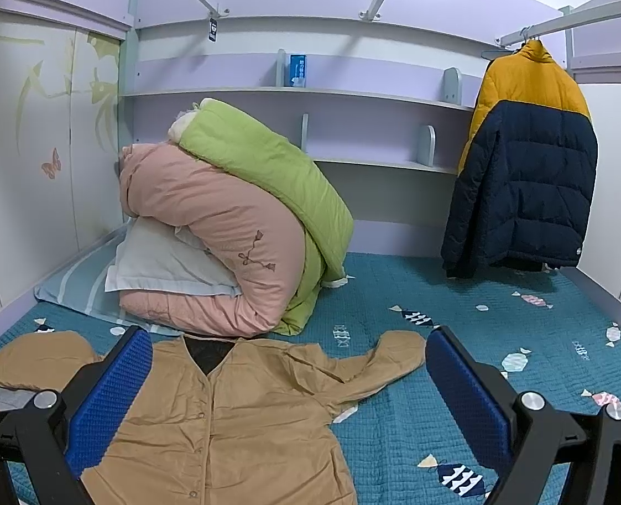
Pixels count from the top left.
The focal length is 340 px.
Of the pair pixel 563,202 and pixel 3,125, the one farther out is pixel 563,202.
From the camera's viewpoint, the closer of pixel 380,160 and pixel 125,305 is pixel 125,305.
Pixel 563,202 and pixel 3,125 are 175.4 centimeters apart.
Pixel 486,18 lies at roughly 100.7 centimeters from the camera.
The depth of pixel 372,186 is 132.5 centimeters.
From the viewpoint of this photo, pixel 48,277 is 83.9 centimeters away.
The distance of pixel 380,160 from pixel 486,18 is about 79.0 centimeters.
